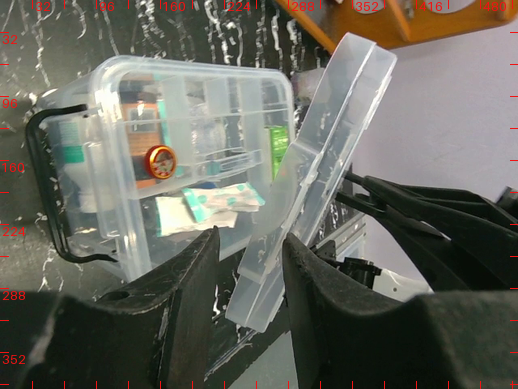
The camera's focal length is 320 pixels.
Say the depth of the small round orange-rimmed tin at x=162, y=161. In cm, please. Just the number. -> 23.4
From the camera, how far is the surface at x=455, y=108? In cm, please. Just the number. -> 66.4
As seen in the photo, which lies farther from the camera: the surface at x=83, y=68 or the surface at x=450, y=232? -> surface at x=83, y=68
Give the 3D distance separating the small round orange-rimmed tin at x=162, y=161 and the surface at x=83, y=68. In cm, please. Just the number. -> 14.3
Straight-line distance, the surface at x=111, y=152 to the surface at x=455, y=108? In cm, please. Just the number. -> 71.7
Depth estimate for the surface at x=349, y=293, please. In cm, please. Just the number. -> 7.5
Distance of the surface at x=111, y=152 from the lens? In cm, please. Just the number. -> 19.0
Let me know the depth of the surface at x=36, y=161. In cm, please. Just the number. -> 20.7
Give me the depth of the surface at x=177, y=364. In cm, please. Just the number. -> 7.3
